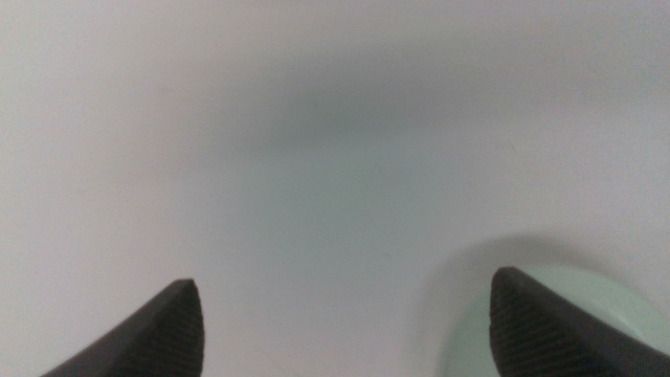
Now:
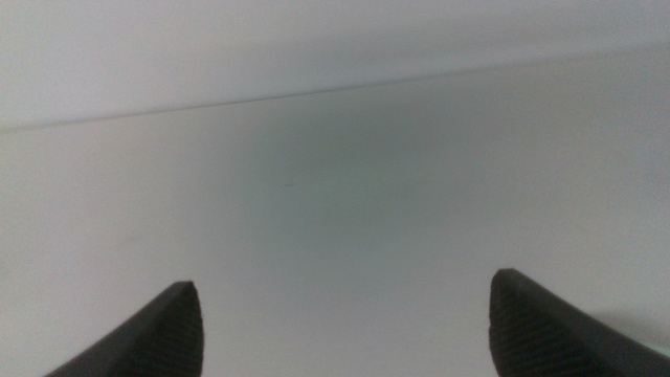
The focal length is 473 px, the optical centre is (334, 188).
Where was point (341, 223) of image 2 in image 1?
[231, 138]
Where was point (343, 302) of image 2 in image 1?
[229, 230]
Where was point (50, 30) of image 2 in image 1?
out of view
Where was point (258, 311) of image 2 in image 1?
[117, 242]
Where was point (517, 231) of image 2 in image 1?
[435, 152]
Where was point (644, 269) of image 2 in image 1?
[565, 195]
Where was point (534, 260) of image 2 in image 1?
[451, 183]
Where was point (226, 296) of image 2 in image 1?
[75, 224]
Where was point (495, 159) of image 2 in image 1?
[417, 70]
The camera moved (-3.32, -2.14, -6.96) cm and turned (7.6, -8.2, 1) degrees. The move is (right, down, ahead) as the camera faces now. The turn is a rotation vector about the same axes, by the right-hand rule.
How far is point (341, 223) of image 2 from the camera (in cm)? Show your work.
Same point in image 1: (231, 138)
Lens distortion: small
With the camera's turn undone = (231, 138) rotated by (-7.6, 8.2, -1) degrees = (300, 203)
Shift in x = 300 - 341 = -41 px
Pixels from centre = 300 - 334 = -34 px
Depth = (focal length * move right - pixels from centre * move ahead) / shift = (473 * (-3.32) - (-34) * (-6.96)) / (-41) = (-1570.36 - 236.64) / (-41) = -1807 / (-41) = 44.1 cm
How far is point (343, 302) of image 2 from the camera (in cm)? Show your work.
Same point in image 1: (229, 230)
Lens distortion: small
With the camera's turn undone = (229, 230) rotated by (-7.6, 8.2, -1) degrees = (298, 294)
Shift in x = 298 - 343 = -45 px
Pixels from centre = 298 - 334 = -36 px
Depth = (focal length * move right - pixels from centre * move ahead) / shift = (473 * (-3.32) - (-36) * (-6.96)) / (-45) = (-1570.36 - 250.56) / (-45) = -1820.92 / (-45) = 40.5 cm
